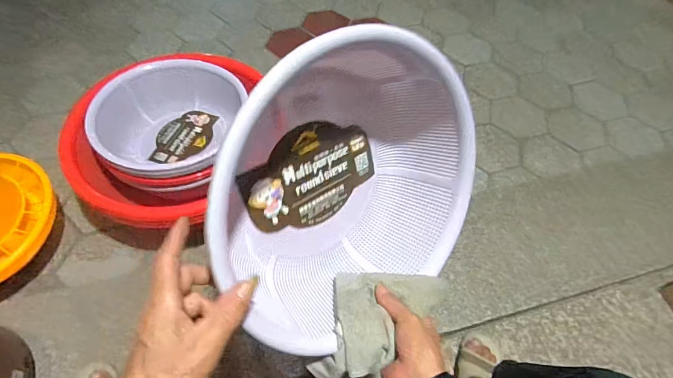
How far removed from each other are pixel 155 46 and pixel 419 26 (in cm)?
95.0

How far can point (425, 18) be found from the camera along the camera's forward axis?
1497mm

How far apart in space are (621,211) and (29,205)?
1.441 meters

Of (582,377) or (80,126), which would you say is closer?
(582,377)

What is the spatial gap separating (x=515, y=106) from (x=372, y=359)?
106.2 centimetres

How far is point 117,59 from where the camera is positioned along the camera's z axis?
1.292 m

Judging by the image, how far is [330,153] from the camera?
1.661 feet

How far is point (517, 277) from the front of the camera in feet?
2.902

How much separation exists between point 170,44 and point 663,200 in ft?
5.159

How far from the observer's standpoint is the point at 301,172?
488 millimetres

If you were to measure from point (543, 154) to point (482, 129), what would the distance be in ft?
0.609

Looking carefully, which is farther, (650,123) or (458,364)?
(650,123)

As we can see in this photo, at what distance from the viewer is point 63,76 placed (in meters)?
1.209

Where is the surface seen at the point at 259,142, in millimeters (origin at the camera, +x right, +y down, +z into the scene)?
(-88, -53, 447)

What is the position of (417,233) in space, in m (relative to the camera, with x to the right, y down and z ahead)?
(0.113, 0.062, 0.543)

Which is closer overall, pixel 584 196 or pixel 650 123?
pixel 584 196

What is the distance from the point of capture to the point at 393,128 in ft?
1.755

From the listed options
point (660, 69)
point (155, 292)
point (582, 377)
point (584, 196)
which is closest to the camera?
point (155, 292)

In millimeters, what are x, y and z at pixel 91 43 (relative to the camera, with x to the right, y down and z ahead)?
(-864, -512, 1372)

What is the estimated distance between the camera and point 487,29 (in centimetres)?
147.1

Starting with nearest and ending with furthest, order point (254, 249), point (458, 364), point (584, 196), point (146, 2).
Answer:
point (254, 249)
point (458, 364)
point (584, 196)
point (146, 2)

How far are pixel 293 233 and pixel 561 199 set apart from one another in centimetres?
82.6

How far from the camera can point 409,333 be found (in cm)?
43.8
